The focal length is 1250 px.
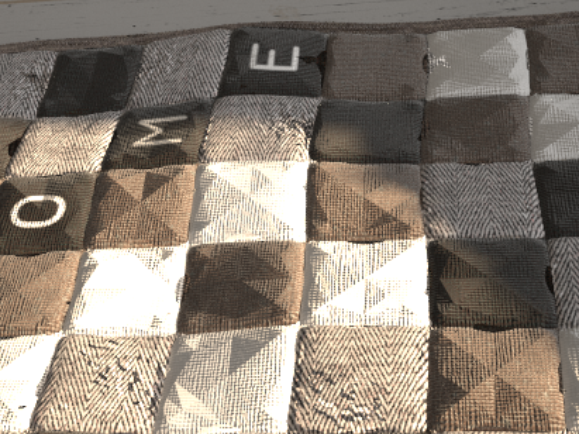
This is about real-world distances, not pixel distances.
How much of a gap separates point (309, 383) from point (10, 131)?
18.7 inches

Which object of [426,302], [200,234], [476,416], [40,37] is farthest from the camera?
[40,37]

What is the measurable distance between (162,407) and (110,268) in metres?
0.17

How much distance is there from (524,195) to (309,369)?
271mm

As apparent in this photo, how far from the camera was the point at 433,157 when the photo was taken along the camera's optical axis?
121cm

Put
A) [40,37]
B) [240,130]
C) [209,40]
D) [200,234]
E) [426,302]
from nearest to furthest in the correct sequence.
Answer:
[426,302] < [200,234] < [240,130] < [209,40] < [40,37]

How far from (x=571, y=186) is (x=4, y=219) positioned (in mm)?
539

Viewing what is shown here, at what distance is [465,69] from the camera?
1.30 metres

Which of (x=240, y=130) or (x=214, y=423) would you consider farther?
(x=240, y=130)

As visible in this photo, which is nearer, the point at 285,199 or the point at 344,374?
the point at 344,374

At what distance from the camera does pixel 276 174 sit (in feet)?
3.97

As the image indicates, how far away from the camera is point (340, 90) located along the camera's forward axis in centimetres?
130

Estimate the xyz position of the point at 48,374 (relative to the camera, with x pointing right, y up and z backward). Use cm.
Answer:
(-20, -13, -108)

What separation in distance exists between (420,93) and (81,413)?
19.1 inches

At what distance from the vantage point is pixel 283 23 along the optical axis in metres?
1.41

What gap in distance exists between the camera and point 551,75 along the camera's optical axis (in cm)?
128

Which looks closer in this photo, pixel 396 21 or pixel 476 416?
pixel 476 416

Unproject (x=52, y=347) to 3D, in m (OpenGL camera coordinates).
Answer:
(-0.20, -0.11, -1.10)

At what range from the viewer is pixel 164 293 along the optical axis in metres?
1.13

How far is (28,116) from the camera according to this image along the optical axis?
4.39 ft

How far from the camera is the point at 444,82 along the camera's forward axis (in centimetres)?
129

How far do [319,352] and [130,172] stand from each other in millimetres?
304

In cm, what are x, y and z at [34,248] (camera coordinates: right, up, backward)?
(-24, -3, -119)
